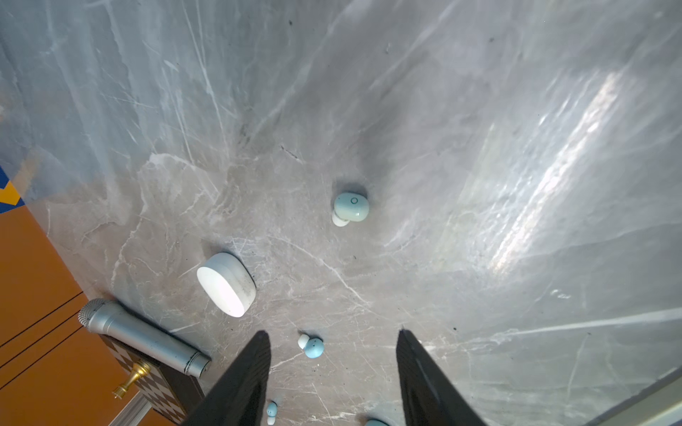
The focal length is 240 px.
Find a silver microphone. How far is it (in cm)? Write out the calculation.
Pixel: (103, 315)
Opposite edges: (82, 307), (209, 364)
Apparent size = √((209 - 82)² + (364 - 307)²) = 139 px
True size ≈ 23.0 cm
Distance from the camera = focal length · true size / apparent size = 240 · 23.0 / 139 = 39.7 cm
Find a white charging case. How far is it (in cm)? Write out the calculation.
Pixel: (226, 281)
Opposite edges: (209, 259), (247, 308)
Apparent size = √((247 - 209)² + (308 - 259)²) = 62 px
True size ≈ 5.5 cm
Distance from the camera = focal length · true size / apparent size = 240 · 5.5 / 62 = 21.3 cm
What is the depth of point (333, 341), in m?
0.235
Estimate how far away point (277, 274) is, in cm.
21.8
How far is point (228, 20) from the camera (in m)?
0.130
